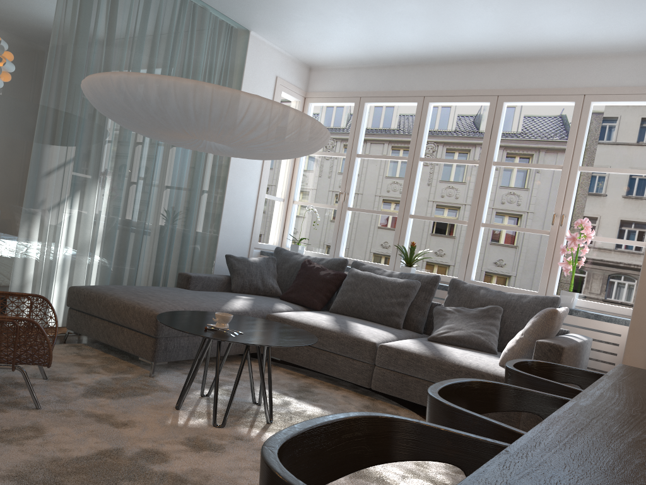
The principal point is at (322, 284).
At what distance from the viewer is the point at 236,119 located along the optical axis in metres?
2.83

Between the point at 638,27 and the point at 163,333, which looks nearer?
the point at 163,333

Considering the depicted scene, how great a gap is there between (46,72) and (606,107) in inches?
2355

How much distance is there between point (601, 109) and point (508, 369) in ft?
195

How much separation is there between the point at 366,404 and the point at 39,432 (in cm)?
193

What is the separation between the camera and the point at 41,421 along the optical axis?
7.99ft

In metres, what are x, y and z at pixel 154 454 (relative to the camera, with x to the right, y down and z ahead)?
(-0.69, 0.70, 2.30)

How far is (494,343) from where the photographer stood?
12.4 ft

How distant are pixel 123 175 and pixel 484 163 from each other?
2.98m

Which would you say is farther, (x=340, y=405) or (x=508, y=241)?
(x=508, y=241)

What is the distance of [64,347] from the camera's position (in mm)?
3756

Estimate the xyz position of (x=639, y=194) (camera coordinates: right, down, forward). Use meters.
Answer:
(29.30, -8.30, 51.66)

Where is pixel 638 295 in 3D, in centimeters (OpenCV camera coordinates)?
(187, 6, 331)

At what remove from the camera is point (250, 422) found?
287 centimetres

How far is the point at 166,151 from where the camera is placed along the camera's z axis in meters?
4.58

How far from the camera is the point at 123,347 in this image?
139 inches

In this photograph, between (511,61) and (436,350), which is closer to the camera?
(436,350)

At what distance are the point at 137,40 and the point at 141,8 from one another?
24cm

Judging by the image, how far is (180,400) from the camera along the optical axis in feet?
9.38

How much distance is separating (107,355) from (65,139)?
5.01 feet

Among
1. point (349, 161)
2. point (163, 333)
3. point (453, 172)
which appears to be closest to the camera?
point (163, 333)

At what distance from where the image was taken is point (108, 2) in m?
3.94

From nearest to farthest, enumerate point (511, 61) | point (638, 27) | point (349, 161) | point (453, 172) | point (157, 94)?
point (157, 94) < point (638, 27) < point (511, 61) < point (349, 161) < point (453, 172)
